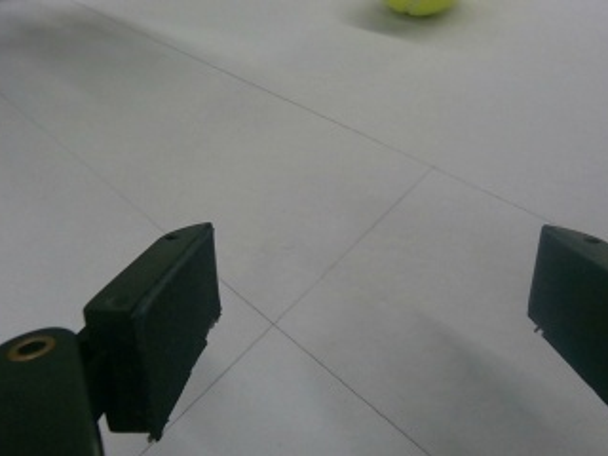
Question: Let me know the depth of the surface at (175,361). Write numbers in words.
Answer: eight centimetres

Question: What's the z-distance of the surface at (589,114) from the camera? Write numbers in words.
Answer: eighteen centimetres

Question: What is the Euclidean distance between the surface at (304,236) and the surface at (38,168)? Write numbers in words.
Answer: fourteen centimetres

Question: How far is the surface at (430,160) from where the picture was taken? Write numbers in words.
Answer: eighteen centimetres

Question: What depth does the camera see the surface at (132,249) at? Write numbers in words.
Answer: seventeen centimetres

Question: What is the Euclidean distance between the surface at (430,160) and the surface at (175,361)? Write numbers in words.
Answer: fourteen centimetres

